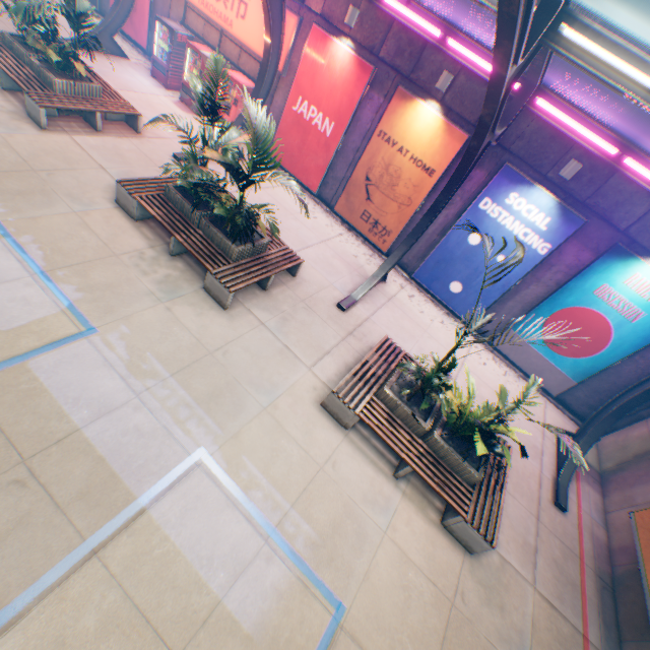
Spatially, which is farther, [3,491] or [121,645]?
[3,491]

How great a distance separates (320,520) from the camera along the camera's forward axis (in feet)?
17.3

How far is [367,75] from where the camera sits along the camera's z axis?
10.0 metres

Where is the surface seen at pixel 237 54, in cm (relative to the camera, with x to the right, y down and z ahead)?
(-330, -1018, 1222)

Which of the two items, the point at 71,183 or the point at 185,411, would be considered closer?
the point at 185,411

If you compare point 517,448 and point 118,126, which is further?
point 118,126

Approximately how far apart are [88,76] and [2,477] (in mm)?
10541

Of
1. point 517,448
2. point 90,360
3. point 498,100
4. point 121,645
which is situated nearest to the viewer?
point 121,645

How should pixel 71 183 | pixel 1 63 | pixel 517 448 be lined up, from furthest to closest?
pixel 1 63
pixel 517 448
pixel 71 183

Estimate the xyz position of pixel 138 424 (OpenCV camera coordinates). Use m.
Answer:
(-2.87, 1.53, 5.01)

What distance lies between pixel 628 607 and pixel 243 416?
341 inches

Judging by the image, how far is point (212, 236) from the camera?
754 centimetres

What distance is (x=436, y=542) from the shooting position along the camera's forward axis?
5.93 meters

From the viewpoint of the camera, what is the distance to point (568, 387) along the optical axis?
1045 centimetres

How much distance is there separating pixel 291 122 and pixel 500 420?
468 inches

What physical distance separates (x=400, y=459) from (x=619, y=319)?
24.9 ft

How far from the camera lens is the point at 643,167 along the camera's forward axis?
7.08m

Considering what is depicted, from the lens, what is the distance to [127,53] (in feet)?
46.0

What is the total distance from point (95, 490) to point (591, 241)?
475 inches

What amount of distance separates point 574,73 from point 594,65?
4.06 metres

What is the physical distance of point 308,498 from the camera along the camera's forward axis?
543cm

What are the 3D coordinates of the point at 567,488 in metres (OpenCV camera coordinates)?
(6.36, 4.28, 8.53)

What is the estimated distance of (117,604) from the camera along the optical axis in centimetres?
372
